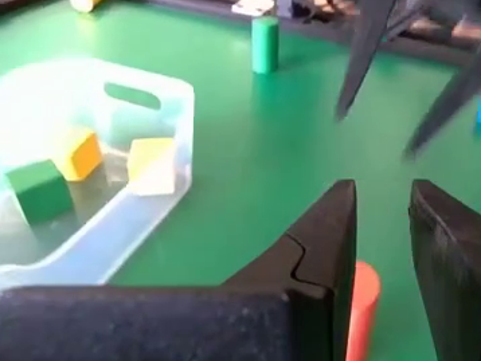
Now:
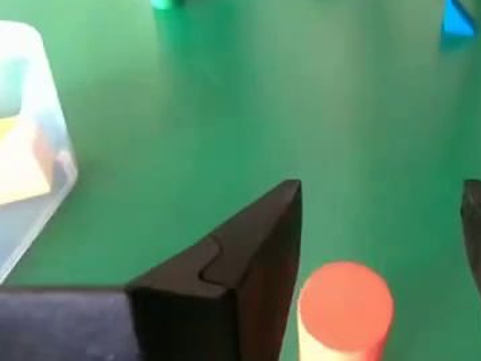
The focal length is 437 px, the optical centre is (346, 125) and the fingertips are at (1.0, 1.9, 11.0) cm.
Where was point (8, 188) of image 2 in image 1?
[152, 185]
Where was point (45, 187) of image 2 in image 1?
[171, 189]
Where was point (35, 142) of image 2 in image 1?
[174, 157]
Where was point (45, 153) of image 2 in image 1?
[176, 166]
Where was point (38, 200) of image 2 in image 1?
[165, 198]
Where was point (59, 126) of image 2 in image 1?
[189, 149]
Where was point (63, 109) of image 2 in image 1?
[193, 138]
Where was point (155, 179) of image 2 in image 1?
[240, 195]
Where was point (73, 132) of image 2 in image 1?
[194, 154]
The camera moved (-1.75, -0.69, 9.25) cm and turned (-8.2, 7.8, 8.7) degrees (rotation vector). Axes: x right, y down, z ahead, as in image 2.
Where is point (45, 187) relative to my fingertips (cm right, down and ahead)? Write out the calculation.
In image 1: (171, 189)
Lens distortion: small
Without the rotation = (171, 189) rotated by (8.2, -7.8, -8.7) degrees = (109, 160)
Shift in x = 109 - 45 = 64 px
Pixels from centre = 109 - 346 = -237 px
Depth = (focal length * move right - pixels from centre * move ahead) / shift = (437 * (-1.75) - (-237) * 9.25) / 64 = (-764.75 - (-2192.25)) / 64 = 1427.5 / 64 = 22.3 cm
Right of the camera: about -15.6 cm
Down from the camera: about 3.2 cm
Offset = (right, down, depth) - fingertips = (-15.6, 3.2, 22.3) - (1.0, 1.9, 11.0) = (-16.6, 1.3, 11.3) cm
Would the fingertips close on that exact spot? no
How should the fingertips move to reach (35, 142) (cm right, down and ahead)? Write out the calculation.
In image 1: (174, 157)
Lens distortion: small
Without the rotation = (174, 157) rotated by (8.2, -7.8, -8.7) degrees = (105, 127)
Shift in x = 105 - 35 = 70 px
Pixels from centre = 105 - 346 = -241 px
Depth = (focal length * move right - pixels from centre * move ahead) / shift = (437 * (-1.75) - (-241) * 9.25) / 70 = (-764.75 - (-2229.25)) / 70 = 1464.5 / 70 = 20.9 cm
Right of the camera: about -15.1 cm
Down from the camera: about 0.8 cm
Offset = (right, down, depth) - fingertips = (-15.1, 0.8, 20.9) - (1.0, 1.9, 11.0) = (-16.1, -1.1, 9.9) cm
Would the fingertips close on that exact spot? no
